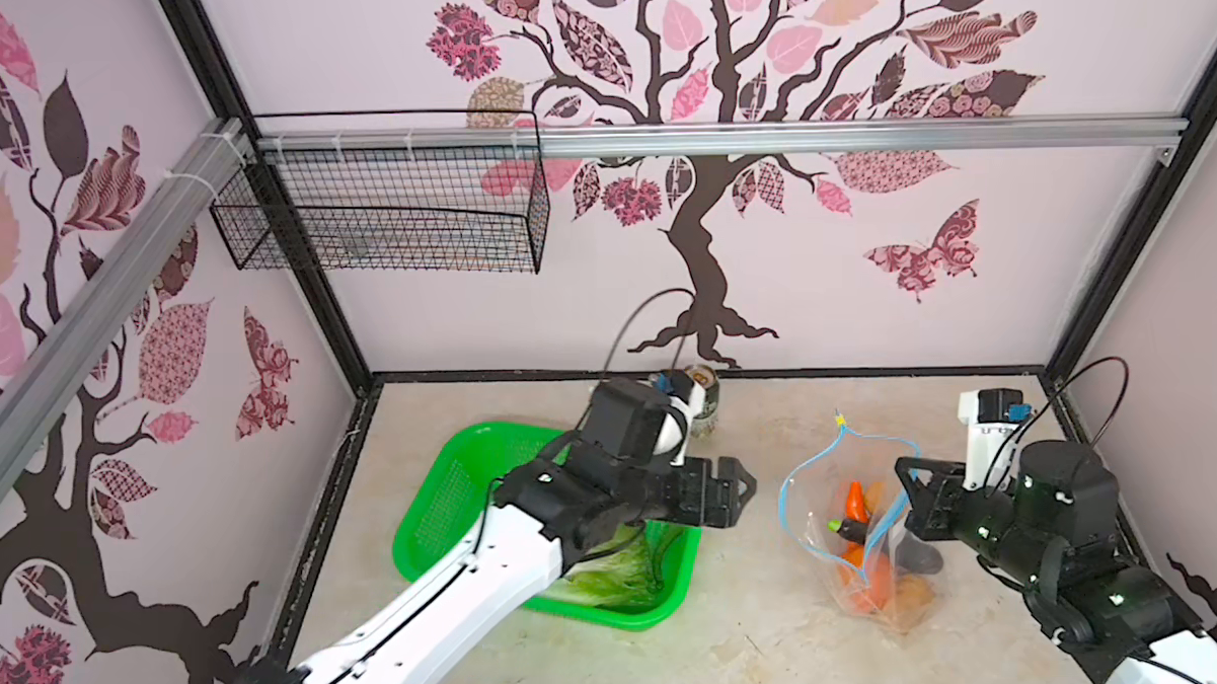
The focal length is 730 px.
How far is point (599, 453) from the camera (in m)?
0.599
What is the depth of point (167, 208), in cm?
77.7
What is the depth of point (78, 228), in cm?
69.3
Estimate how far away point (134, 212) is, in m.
0.764
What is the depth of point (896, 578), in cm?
88.3
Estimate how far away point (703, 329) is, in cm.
123.3
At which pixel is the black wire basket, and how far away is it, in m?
(304, 194), 0.965 m
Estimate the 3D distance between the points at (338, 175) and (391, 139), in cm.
9.4
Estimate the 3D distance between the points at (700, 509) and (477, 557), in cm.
23.9
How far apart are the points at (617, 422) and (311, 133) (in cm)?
66.0
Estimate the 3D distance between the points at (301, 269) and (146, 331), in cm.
30.5
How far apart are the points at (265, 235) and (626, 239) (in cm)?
47.7
